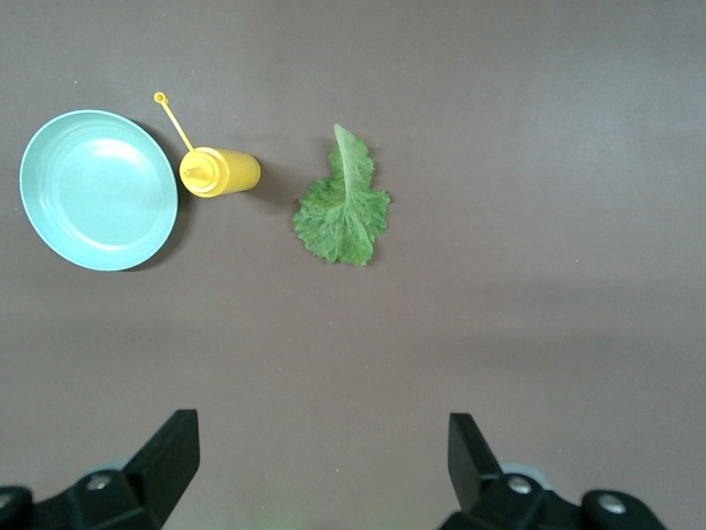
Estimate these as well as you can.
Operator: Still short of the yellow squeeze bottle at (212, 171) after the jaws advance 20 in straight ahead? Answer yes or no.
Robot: No
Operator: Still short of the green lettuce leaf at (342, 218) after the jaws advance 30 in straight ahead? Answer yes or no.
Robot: No
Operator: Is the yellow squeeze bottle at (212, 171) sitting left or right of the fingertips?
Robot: left
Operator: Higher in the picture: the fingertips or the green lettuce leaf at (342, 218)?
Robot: The green lettuce leaf at (342, 218)
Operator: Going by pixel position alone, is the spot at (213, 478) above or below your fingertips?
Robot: Below
